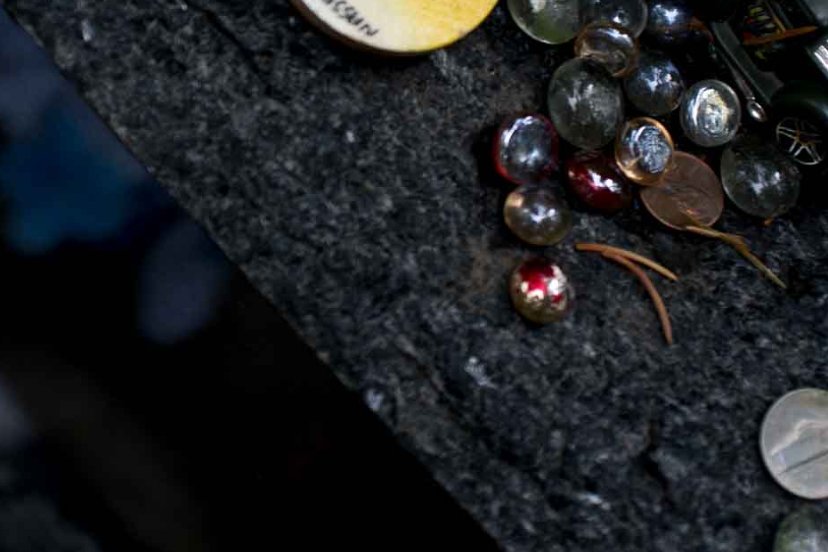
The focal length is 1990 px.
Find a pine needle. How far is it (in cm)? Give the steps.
Position in the image: (628, 255)
Endpoints: (577, 243), (678, 277)
Apparent span = sqrt((678 - 577)^2 + (277 - 243)^2) = 107 px
Physical span: about 2.5 cm
Depth = focal length * physical span / apparent span = 1990 * 2.5 / 107 = 46.5 cm
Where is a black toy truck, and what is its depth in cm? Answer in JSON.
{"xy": [798, 28], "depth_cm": 45.7}
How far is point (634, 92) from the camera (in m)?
0.466
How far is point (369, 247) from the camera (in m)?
0.444
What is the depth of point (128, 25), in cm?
43.6
